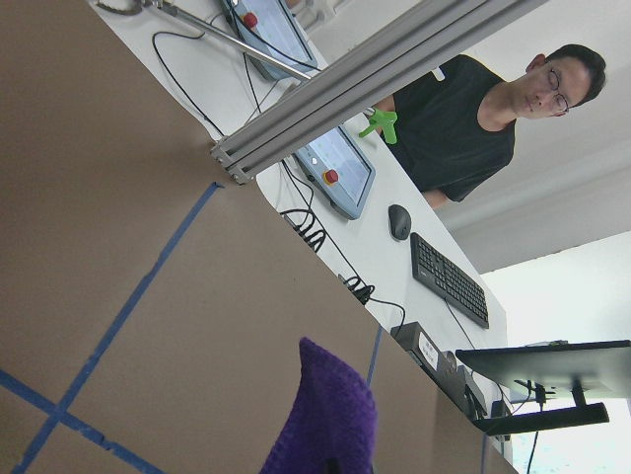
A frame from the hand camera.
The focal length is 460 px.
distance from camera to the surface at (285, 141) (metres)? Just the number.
0.598
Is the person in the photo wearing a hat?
No, no hat
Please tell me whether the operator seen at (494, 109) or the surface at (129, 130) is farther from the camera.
operator seen at (494, 109)
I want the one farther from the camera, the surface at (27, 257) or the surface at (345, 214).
surface at (345, 214)
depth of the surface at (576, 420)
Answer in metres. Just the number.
0.995
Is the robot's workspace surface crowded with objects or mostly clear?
The brown surface is mostly clear, apart from tape lines and the purple item in front of the camera.
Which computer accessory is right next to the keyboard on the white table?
A black mouse
